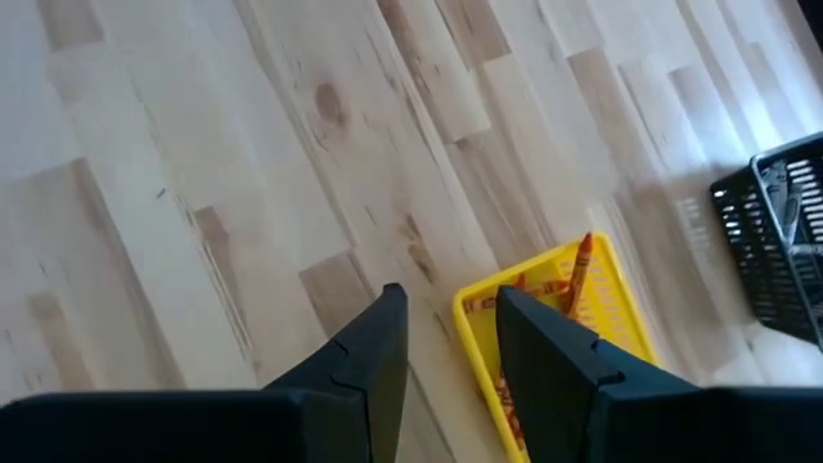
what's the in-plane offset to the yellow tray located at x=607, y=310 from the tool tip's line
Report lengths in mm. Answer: The in-plane displacement between the gripper axis and the yellow tray amounts to 118 mm right and 95 mm down.
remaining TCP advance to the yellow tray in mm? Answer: Along the gripper's pointing direction, the yellow tray lies ahead of the fingertips by 152 mm.
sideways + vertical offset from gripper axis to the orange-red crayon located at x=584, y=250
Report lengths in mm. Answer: The in-plane displacement from the gripper axis to the orange-red crayon located at x=584, y=250 amounts to 93 mm right and 47 mm down.
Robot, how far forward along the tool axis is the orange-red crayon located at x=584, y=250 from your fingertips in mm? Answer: The fingertips would draw even with the orange-red crayon located at x=584, y=250 after a forward move of 144 mm.
